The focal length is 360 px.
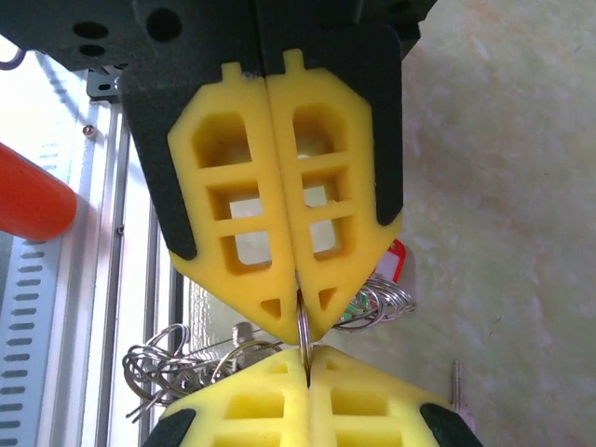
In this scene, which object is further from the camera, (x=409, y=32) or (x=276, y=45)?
(x=409, y=32)

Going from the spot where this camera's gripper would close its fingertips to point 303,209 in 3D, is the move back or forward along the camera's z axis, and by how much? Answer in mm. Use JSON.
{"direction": "back", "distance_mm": 18}

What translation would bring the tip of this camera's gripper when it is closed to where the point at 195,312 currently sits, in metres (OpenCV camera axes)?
(-0.080, 0.029, 0.177)

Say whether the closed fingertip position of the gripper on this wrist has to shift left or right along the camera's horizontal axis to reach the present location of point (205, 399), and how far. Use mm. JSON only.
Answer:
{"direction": "left", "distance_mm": 19}

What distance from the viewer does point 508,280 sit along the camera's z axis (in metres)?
0.270

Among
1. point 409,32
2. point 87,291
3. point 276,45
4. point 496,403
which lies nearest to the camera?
point 276,45

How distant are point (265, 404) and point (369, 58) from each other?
0.070 m

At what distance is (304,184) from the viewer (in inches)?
3.12

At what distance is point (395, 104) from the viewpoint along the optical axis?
7.0 cm

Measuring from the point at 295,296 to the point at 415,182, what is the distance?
0.783 feet

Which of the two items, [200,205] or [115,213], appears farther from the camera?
[115,213]

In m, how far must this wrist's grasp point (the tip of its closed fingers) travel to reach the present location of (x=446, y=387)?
0.201

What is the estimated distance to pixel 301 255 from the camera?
0.259ft

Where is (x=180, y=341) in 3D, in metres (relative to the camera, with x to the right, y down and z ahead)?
(-0.088, 0.086, 0.265)

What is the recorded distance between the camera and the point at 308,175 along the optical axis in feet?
0.246

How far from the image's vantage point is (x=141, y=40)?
0.263 feet

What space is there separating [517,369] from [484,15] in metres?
0.318

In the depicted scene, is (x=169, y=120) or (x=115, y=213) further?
(x=115, y=213)

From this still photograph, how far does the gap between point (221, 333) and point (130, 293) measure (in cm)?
7.7

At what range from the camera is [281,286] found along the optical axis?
80 millimetres

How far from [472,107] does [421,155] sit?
6.8 cm

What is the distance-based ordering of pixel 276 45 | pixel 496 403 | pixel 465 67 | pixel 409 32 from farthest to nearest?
1. pixel 465 67
2. pixel 496 403
3. pixel 409 32
4. pixel 276 45

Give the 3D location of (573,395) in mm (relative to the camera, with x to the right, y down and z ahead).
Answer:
(187, 117, 246)

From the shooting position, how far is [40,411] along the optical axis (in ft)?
0.823

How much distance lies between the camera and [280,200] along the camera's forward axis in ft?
0.241

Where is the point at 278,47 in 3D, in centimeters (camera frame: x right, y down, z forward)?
(-0.4, -3.1, 6.3)
